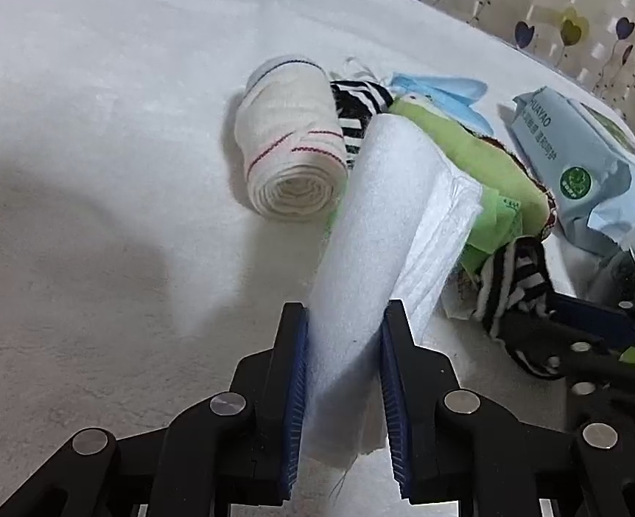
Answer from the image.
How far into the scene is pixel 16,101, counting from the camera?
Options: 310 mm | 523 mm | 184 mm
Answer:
184 mm
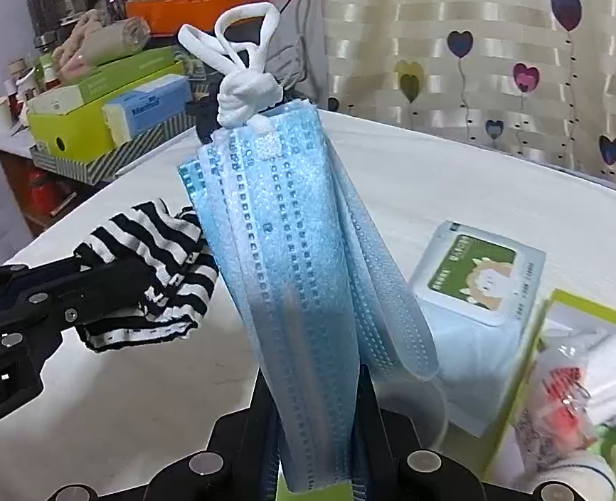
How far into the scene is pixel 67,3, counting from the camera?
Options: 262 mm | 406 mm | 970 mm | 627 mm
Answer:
970 mm
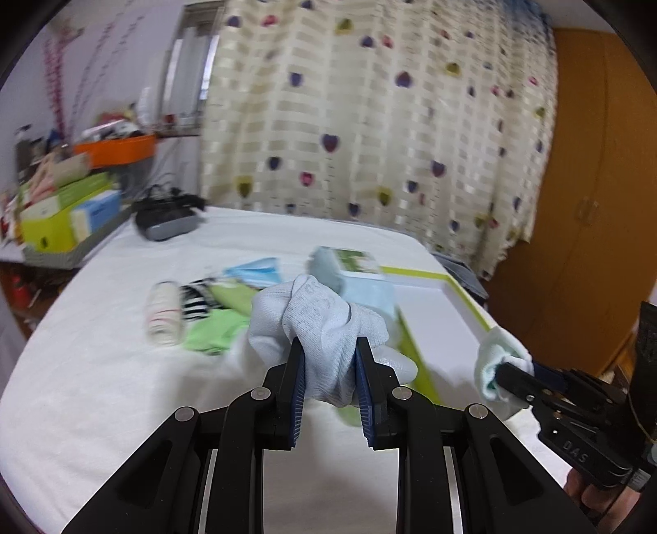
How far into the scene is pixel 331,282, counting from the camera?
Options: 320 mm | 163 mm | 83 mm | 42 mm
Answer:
320 mm
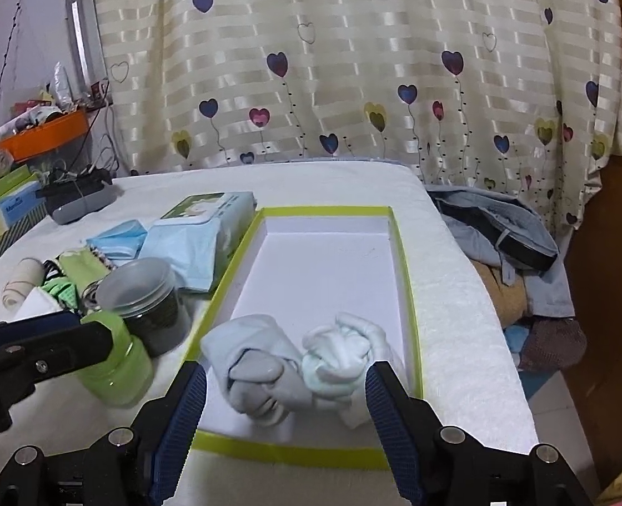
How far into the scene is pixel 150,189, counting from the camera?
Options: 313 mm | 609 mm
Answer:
609 mm
